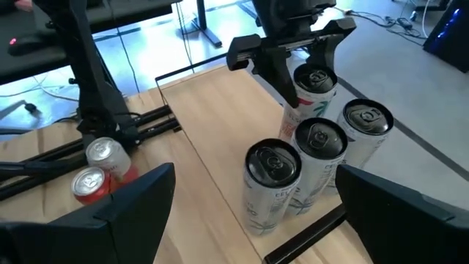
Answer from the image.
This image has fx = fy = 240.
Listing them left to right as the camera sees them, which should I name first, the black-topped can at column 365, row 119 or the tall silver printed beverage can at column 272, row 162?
The tall silver printed beverage can.
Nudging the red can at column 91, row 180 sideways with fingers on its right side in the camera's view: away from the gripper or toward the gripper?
Away from the gripper.
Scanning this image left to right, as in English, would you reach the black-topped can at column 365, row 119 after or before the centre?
After.
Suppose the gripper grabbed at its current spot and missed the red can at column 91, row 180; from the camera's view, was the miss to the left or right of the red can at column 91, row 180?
Right.
